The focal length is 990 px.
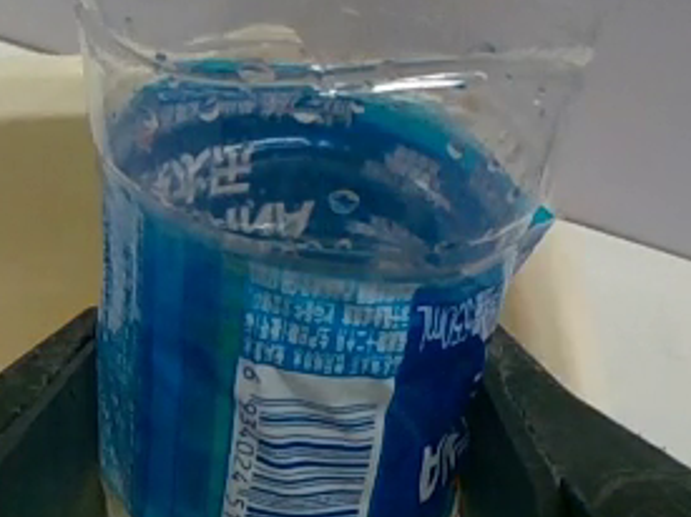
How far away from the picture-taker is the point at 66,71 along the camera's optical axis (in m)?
0.271

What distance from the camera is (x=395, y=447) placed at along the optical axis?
0.112 m

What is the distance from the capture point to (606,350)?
58.2 centimetres

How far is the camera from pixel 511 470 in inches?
3.44

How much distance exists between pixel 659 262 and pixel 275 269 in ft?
1.816

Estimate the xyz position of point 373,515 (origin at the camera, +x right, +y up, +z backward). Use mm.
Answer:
(3, -30, -116)

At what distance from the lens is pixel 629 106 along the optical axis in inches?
19.79

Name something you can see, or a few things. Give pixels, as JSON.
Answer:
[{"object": "clear bottle", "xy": [297, 367]}]

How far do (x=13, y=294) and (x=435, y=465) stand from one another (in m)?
0.260

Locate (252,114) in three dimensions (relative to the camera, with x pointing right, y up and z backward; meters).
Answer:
(-0.010, 0.015, -0.103)

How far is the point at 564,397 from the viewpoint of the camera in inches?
4.24

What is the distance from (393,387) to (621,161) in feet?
1.536

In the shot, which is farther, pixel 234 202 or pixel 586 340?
pixel 586 340

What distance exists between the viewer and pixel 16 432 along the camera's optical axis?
3.72 inches

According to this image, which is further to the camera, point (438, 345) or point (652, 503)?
point (438, 345)

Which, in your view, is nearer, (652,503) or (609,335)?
(652,503)

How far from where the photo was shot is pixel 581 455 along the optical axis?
3.56 inches

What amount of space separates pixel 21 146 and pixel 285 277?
0.199 metres
